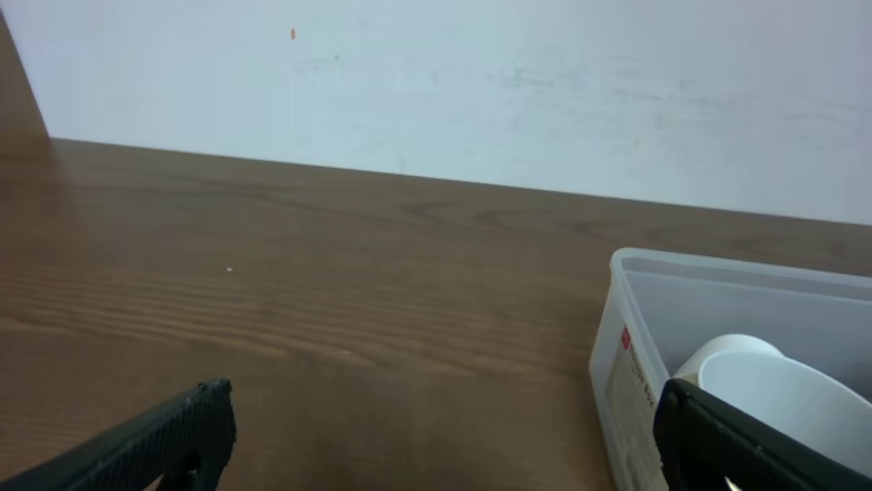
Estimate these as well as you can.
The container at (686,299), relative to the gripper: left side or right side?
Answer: right
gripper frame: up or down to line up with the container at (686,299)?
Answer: down
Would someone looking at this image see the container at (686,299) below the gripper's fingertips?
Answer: no
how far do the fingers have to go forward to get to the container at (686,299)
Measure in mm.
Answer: ~189 mm
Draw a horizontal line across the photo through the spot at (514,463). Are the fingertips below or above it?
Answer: above
